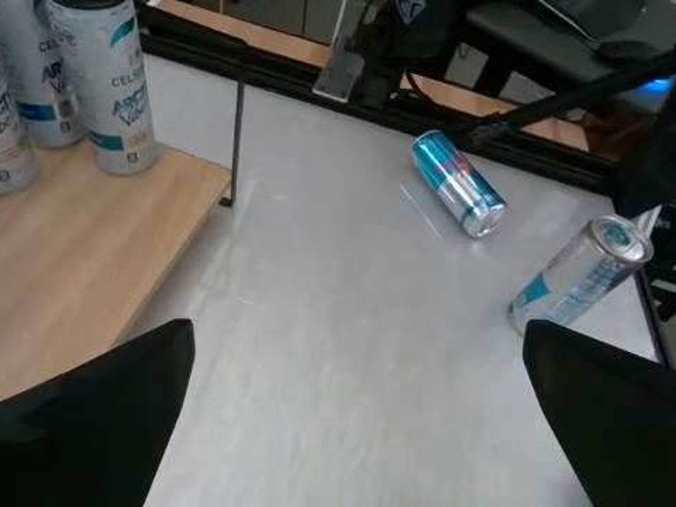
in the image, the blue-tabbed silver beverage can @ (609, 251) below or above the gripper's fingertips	Above.
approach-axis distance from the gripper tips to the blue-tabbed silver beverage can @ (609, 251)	245 mm.
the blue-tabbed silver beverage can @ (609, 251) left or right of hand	Right.
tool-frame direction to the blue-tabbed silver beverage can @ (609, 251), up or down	Down.
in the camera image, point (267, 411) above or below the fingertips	Below.
